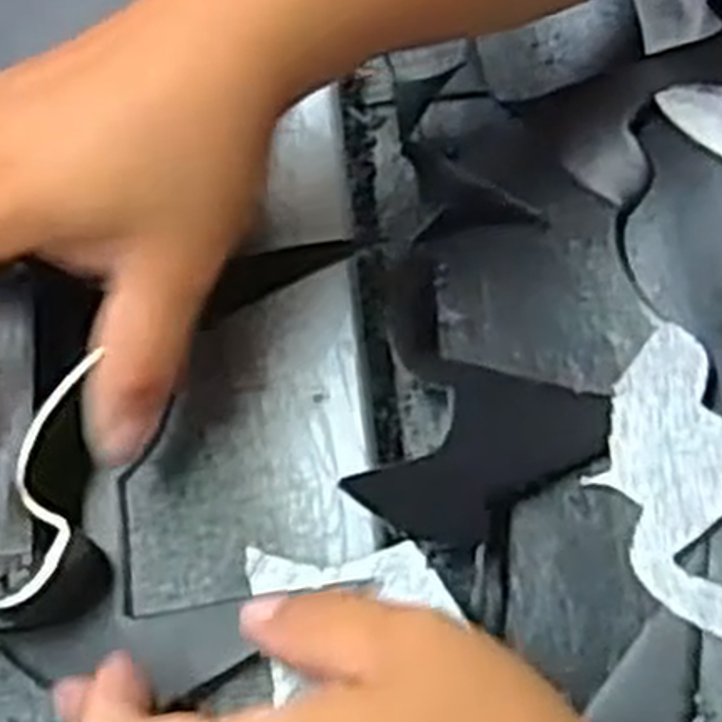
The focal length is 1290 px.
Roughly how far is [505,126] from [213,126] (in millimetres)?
150

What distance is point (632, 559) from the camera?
40.3 centimetres

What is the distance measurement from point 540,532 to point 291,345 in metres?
0.100

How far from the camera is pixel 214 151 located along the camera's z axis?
0.350 metres

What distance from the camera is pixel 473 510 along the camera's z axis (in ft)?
1.316

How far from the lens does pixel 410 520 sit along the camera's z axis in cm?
39.5

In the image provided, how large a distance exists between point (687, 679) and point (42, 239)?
22.7 cm

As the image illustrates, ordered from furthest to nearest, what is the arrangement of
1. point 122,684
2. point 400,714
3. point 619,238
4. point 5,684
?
1. point 619,238
2. point 5,684
3. point 122,684
4. point 400,714

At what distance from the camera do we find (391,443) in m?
0.429

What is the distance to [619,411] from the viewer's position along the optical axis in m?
0.412

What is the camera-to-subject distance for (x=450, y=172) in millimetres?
451

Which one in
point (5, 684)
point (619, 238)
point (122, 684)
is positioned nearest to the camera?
point (122, 684)

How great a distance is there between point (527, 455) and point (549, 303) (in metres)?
0.061

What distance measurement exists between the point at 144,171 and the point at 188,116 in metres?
0.019

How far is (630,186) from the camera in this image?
44.0 centimetres

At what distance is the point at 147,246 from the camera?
0.353m

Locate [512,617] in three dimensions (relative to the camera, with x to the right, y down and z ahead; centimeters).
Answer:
(4.8, 8.1, 41.1)

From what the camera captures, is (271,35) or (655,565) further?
(655,565)

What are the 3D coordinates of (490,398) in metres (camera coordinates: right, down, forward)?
(0.042, 0.012, 0.416)

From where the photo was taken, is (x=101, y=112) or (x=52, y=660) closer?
(x=101, y=112)

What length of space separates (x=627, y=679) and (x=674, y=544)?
4.3cm

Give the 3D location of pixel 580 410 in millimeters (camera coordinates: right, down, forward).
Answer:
(72, 16, 419)

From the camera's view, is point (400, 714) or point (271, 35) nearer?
point (400, 714)
